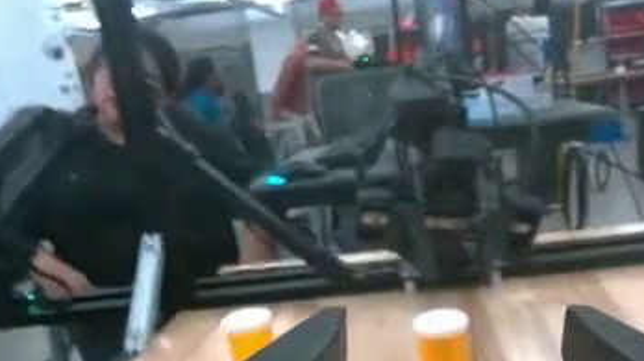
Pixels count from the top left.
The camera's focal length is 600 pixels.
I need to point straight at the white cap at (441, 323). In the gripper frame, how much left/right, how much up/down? You'd move 0.022 m right and 0.194 m down.
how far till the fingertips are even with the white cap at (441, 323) 0.346 m in the pointing direction.
